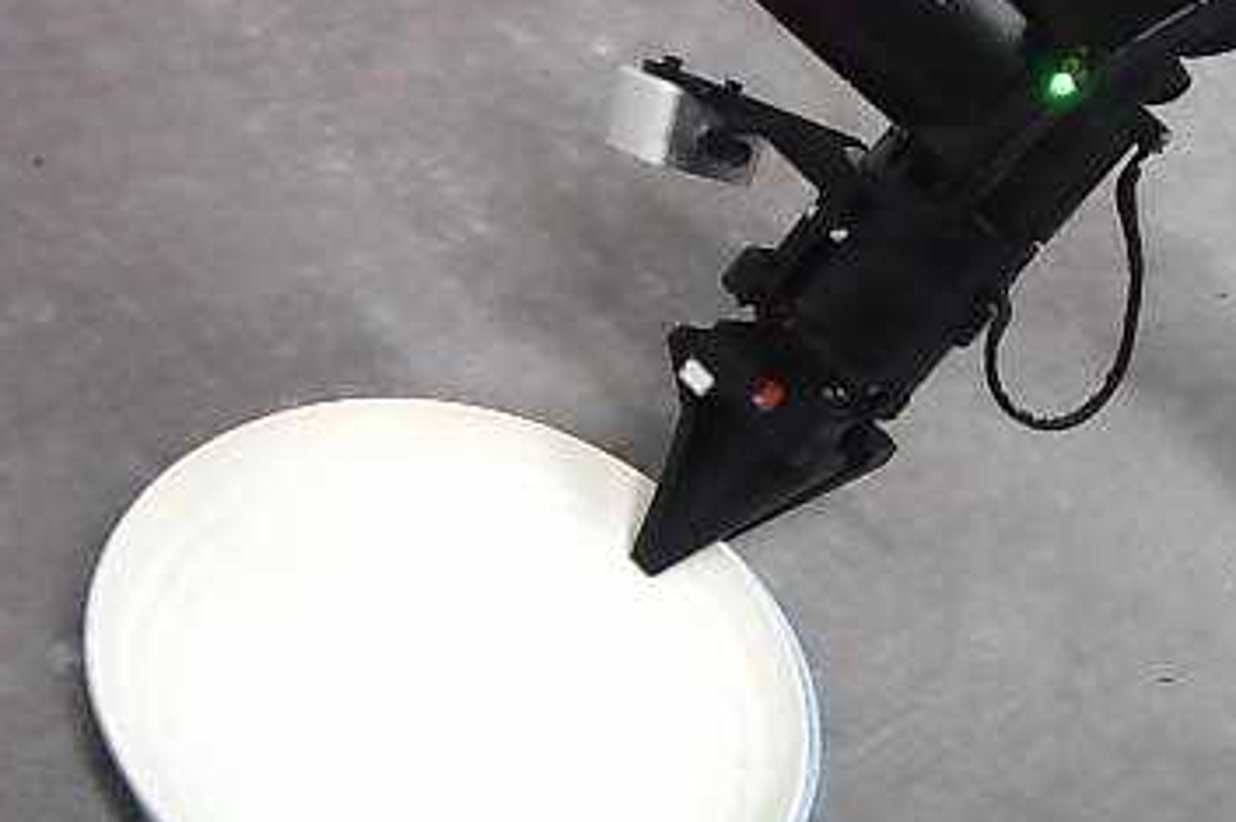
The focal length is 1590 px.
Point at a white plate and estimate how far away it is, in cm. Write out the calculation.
Pixel: (477, 760)
Opposite edges: (92, 582), (803, 819)
Size in the image = √((803 - 92)² + (819 - 582)²) = 749 px
Real size ≈ 21.1 cm
Distance = focal length · real size / size in the image = 1590 · 21.1 / 749 = 44.8 cm
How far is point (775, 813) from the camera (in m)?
0.470
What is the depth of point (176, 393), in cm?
52.7
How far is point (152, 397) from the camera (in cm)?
52.2
